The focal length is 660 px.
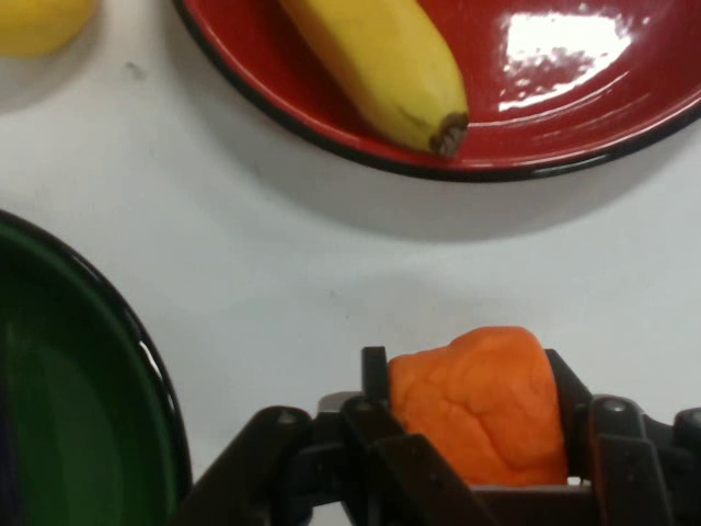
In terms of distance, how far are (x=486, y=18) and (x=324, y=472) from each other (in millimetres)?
198

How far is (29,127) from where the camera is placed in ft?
0.89

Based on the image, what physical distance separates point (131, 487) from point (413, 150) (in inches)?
6.09

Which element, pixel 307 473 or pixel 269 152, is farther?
pixel 269 152

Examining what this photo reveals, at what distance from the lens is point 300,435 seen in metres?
0.13

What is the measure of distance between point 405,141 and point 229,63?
0.07 metres

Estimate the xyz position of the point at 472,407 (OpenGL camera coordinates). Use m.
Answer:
(0.027, -0.033, -0.150)

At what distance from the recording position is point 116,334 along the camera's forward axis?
22.7cm

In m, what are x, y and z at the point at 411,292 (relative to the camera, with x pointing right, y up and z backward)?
(0.023, -0.011, -0.250)

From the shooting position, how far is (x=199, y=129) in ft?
0.87

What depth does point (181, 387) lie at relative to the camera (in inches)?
9.84

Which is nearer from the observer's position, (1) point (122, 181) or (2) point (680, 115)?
(2) point (680, 115)

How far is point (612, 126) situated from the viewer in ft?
0.78

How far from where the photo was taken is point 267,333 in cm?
25.1

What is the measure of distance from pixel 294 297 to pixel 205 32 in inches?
3.97

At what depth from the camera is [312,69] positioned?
0.25 m

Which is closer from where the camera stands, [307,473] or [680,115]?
[307,473]

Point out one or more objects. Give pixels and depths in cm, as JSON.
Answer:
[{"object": "green plate", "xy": [78, 406], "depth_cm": 24.3}, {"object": "orange fruit", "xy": [482, 403], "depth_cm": 14.9}, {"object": "red plate", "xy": [613, 122], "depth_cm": 24.0}]
